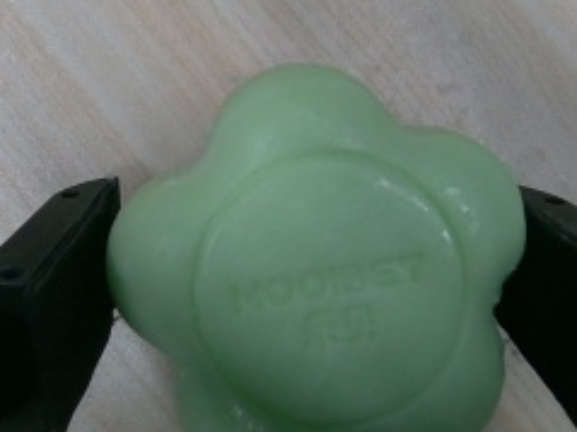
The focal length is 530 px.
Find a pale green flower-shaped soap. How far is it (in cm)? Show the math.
Pixel: (312, 254)
Edge pixels: (109, 263), (515, 263)
Size in the image = 515 - 109 = 406 px
Physical size: about 5.2 cm
Depth = focal length * physical size / size in the image = 530 * 5.2 / 406 = 6.8 cm
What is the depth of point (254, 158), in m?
0.075
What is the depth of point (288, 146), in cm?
7.4
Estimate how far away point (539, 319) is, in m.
0.078
